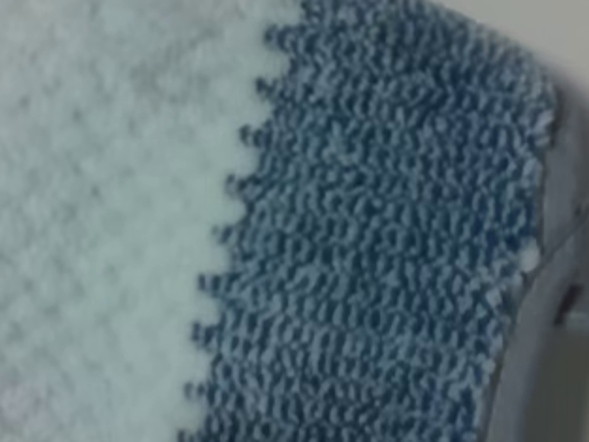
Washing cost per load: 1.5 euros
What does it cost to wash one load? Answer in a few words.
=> 1.5 euros
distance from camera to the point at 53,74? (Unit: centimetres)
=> 19 centimeters
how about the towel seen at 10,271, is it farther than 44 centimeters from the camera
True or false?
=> False
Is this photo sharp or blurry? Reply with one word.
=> Blurry
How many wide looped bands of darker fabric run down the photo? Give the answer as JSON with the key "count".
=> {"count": 1}
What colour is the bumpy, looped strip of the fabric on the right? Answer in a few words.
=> Dark blue
